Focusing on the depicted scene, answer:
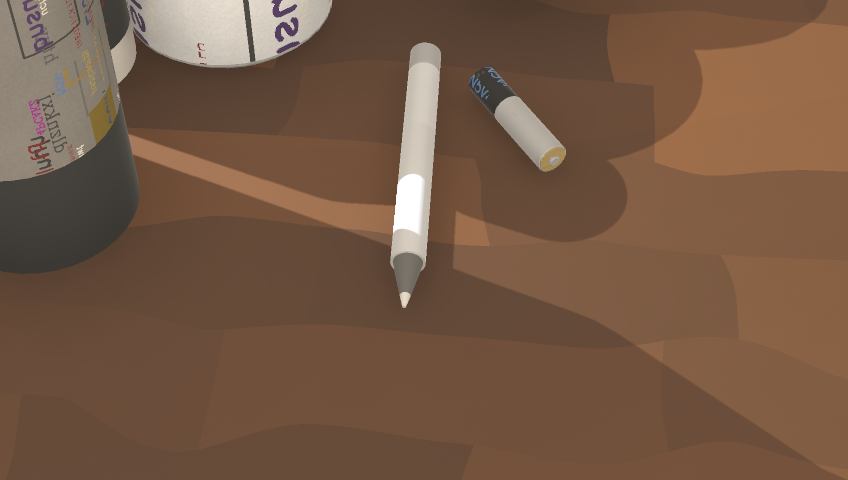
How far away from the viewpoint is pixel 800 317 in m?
0.411

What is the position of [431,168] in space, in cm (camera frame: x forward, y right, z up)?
(44.2, 0.2, 2.3)

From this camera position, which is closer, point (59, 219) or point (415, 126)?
point (59, 219)

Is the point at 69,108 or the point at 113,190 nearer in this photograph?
the point at 69,108

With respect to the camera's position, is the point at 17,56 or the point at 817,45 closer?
the point at 17,56

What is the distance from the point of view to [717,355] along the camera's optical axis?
40.2 cm

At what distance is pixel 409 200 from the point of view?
1.403 feet

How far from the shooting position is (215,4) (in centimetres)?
45.8

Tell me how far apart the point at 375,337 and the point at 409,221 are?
3.9 cm

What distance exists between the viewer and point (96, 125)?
39.8 centimetres

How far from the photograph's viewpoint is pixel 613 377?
0.396 metres

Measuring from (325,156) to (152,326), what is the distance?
8.5 centimetres

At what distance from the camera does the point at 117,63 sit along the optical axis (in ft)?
1.555

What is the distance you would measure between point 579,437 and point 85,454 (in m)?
0.134

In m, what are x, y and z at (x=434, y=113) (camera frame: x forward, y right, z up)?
(0.458, 0.003, 0.041)

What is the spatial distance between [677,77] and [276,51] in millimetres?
138

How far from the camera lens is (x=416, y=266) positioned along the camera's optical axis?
414 mm
